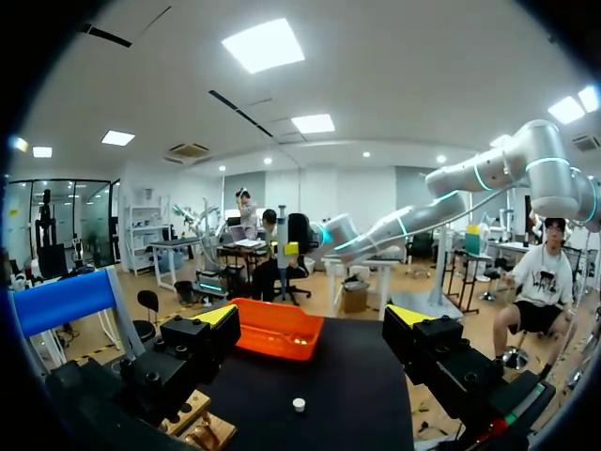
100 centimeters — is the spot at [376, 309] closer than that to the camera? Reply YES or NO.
NO.

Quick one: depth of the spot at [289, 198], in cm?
About 555.7 centimeters.

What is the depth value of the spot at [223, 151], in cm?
389.9 centimeters.

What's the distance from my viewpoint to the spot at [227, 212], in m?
Somewhere near 6.041 meters.

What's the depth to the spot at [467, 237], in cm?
Looks like 192.3 centimeters.

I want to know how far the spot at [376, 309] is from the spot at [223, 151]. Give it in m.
Best guess: 4.242 meters.

